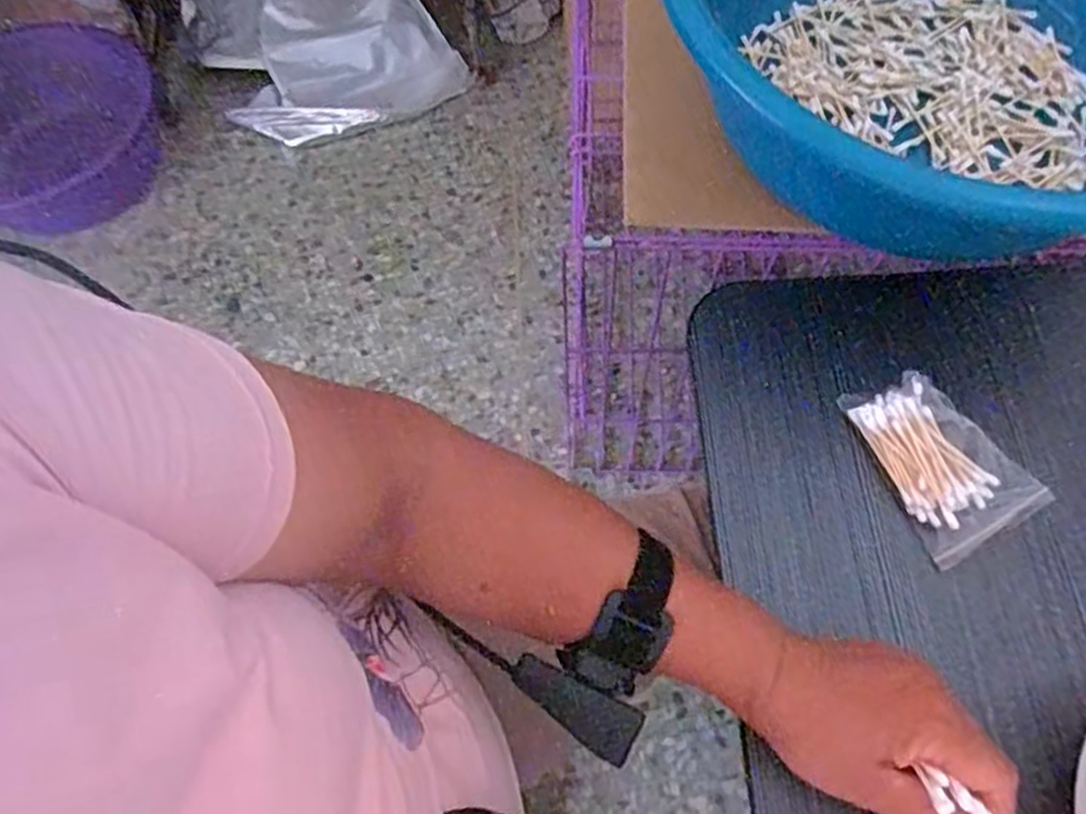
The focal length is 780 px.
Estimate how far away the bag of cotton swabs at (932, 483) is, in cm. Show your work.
Opposite edges: (903, 374), (999, 533)
Actual size ≈ 11.4 cm
Size in the image = √((999 − 903)² + (533 − 374)²) = 186 px
Distance from the camera = focal length × actual size / size in the image = 780 × 11.4 / 186 = 47.8 cm
